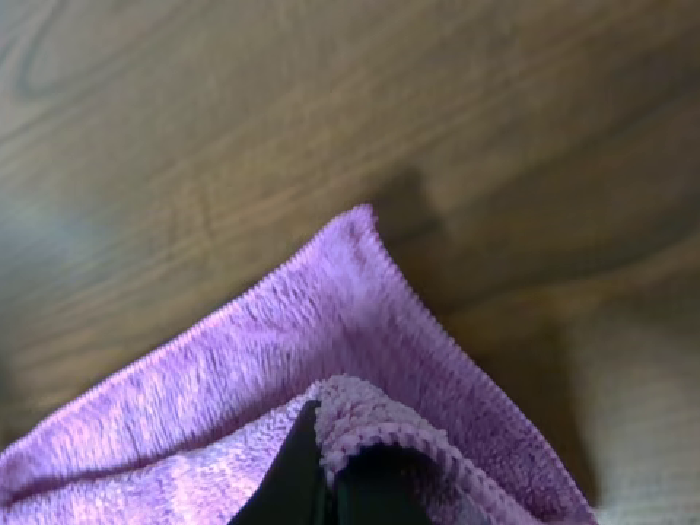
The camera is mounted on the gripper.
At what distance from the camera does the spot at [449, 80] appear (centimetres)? 17.4 cm
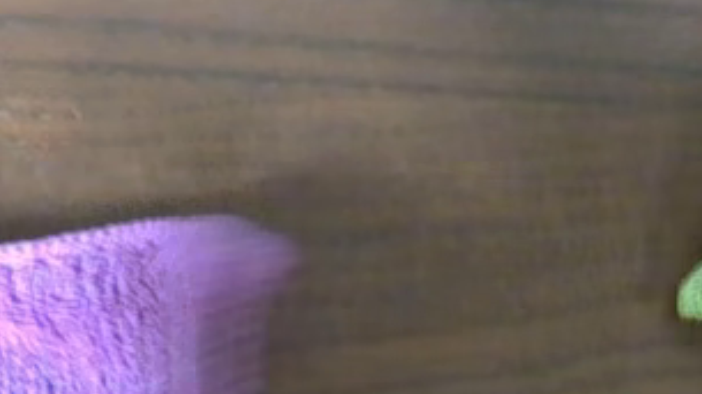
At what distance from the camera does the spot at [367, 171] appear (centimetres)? 17.8 cm
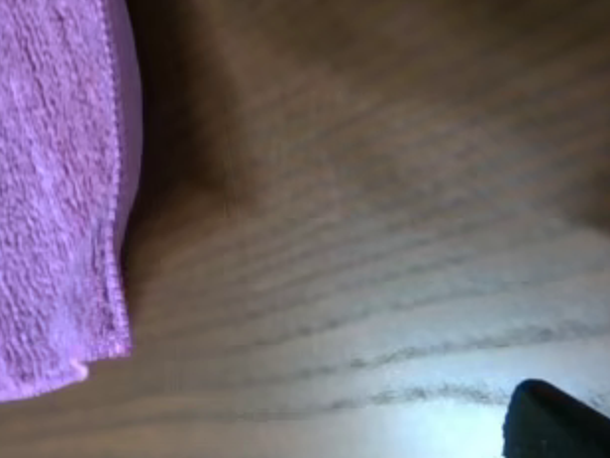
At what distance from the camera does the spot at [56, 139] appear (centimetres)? 17.9 cm
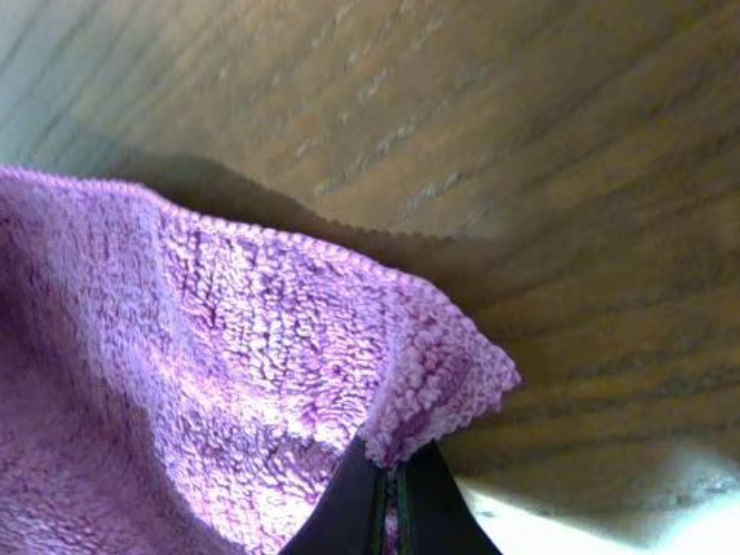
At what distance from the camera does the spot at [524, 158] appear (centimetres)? 7.3 cm
